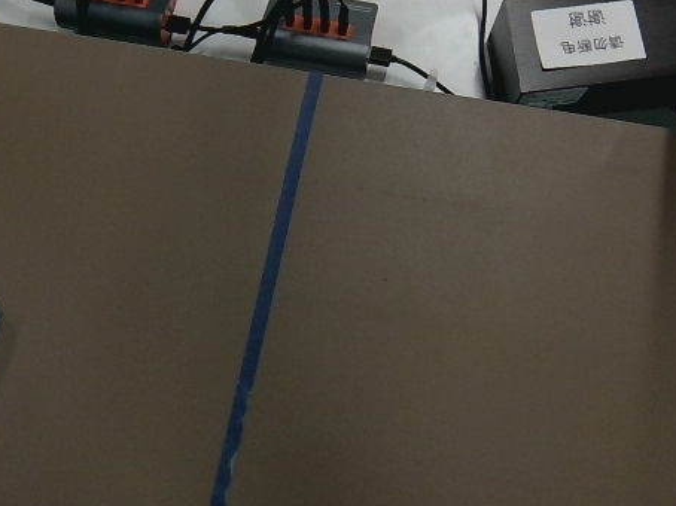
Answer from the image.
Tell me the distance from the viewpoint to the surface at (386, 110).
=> About 47.4 cm
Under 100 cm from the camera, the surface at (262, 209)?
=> Yes
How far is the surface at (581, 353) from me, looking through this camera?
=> About 44.1 cm
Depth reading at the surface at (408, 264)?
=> About 45.4 cm
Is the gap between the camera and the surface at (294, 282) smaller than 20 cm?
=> No
